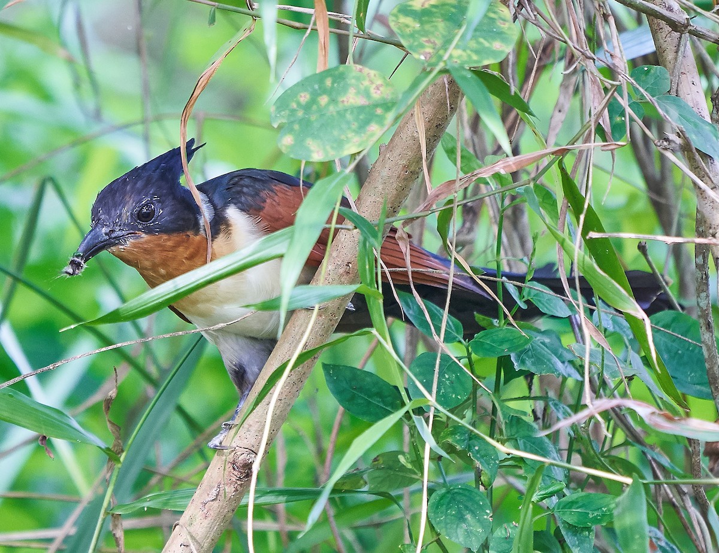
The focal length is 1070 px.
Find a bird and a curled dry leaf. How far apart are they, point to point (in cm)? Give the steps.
Bird: pixel (236, 225), depth ≈ 71.5 cm
Curled dry leaf: pixel (188, 111), depth ≈ 51.1 cm
Offset across the image ≈ 4.4 cm
Depth offset = 71.5 - 51.1 = 20.4 cm
Distance = √(offset across the image² + depth offset²) = √(4.4² + 20.4²) = 20.9 cm
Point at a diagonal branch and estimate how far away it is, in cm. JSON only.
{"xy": [339, 272], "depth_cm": 53.6}
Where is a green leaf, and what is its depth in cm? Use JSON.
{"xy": [187, 494], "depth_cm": 58.3}
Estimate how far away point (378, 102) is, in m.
0.443
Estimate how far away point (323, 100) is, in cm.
45.0
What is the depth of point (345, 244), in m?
0.534
